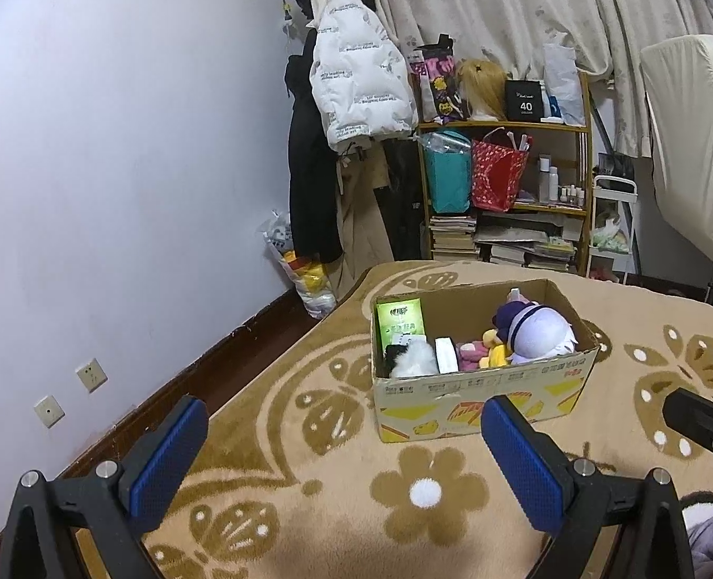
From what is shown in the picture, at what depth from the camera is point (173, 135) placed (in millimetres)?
914

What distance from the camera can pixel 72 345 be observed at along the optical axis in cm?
70.2

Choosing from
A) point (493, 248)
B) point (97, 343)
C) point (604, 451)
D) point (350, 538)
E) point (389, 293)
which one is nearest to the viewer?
point (350, 538)

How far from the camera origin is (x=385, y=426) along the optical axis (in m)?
0.32

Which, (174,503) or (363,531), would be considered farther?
(174,503)

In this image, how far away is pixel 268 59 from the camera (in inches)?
46.29

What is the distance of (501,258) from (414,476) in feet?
3.80

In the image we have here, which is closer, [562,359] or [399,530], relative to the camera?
[399,530]

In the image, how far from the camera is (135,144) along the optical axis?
80.3cm

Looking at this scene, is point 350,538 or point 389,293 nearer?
point 350,538

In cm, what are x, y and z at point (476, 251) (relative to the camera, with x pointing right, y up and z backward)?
(49.8, 15.9, -128.2)

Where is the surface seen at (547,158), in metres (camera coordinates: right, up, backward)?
(0.761, 0.527, -1.055)

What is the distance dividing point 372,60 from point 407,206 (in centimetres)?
67.0

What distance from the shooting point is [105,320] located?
0.81 meters

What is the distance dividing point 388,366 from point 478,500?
0.18 metres

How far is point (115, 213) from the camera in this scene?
799mm

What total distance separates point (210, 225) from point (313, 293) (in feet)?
1.72

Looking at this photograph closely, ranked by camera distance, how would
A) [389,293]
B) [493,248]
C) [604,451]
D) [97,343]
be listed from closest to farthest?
[604,451], [389,293], [97,343], [493,248]

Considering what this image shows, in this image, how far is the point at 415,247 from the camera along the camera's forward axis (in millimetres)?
1410

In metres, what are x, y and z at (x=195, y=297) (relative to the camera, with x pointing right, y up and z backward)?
(-0.597, -0.023, -1.102)

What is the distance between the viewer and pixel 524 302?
36.2 cm

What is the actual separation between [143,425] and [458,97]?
5.656 feet

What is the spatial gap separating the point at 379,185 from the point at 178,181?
77.5 centimetres
